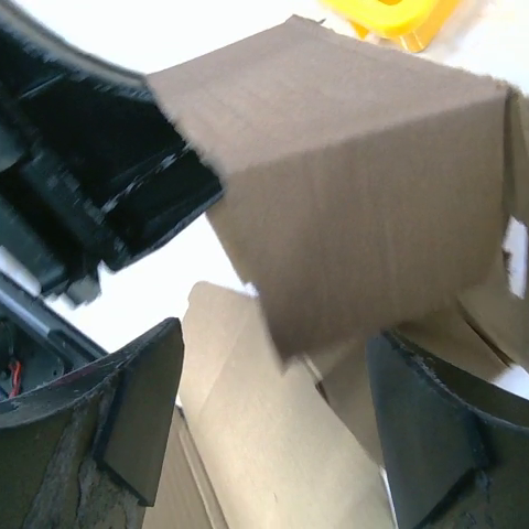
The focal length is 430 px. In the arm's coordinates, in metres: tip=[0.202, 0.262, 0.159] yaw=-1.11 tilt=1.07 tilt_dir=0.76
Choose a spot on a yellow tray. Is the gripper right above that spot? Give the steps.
Yellow tray: pixel (409, 22)
Where the gripper would land: (384, 324)
Error right in the image ≈ 0.035 m
Error up in the image ≈ 0.152 m
Image right, in the arm's axes = (cos(yaw), sin(yaw)) = (cos(-1.11), sin(-1.11)) = (0.445, -0.896)
Image up, in the arm's axes = (-sin(yaw), cos(yaw)) = (0.896, 0.445)
Move = error right · image right + error up · image up = 0.035 · (0.445, -0.896) + 0.152 · (0.896, 0.445) = (0.152, 0.036) m
Goal = tip + move = (0.202, 0.262) + (0.152, 0.036) = (0.354, 0.298) m
Length of the move = √(0.152² + 0.036²) = 0.156 m
Lined up (within 0.02 m)? 0.156 ≥ 0.02, so no
